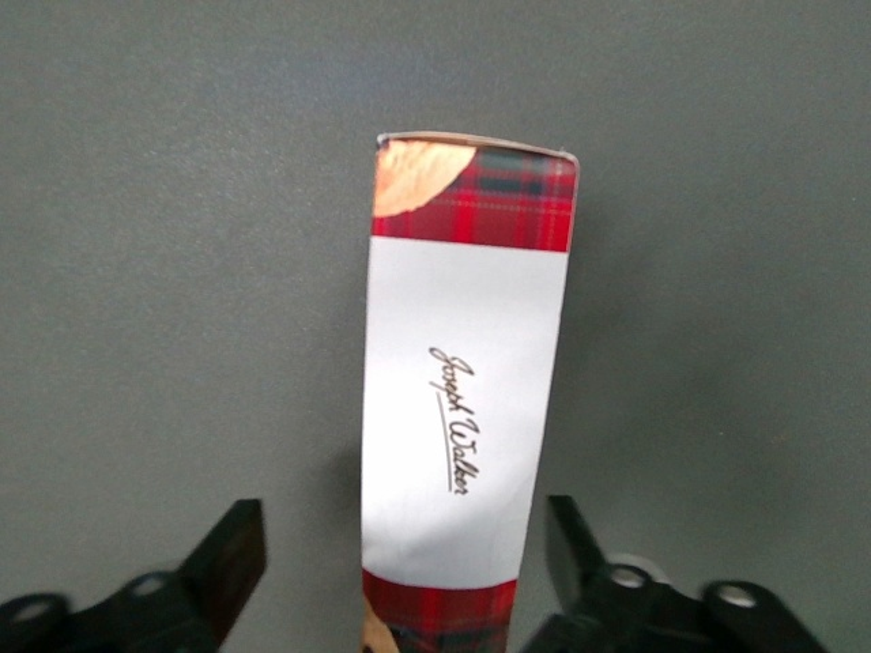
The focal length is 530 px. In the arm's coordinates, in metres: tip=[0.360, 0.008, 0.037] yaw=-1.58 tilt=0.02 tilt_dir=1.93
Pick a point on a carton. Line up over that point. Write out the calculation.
Carton: pixel (466, 395)
Spot straight below the gripper: (400, 502)
Gap right in the image ≈ 0.019 m
Gap up in the image ≈ 0.046 m
Image right, in the arm's axes = (cos(yaw), sin(yaw)) = (cos(-1.58), sin(-1.58)) = (-0.009, -1.000)
Image up, in the arm's axes = (-sin(yaw), cos(yaw)) = (1.000, -0.009)
Move = gap right * image right + gap up * image up = 0.019 * (-0.009, -1.000) + 0.046 * (1.000, -0.009) = (0.046, -0.019) m
New position = tip + move = (0.360, 0.008) + (0.046, -0.019) = (0.406, -0.011) m
Distance to move = sqrt(0.046^2 + (-0.019)^2) = 0.050 m
Lined up to begin with (within 0.02 m)? 0.050 >= 0.02, so no
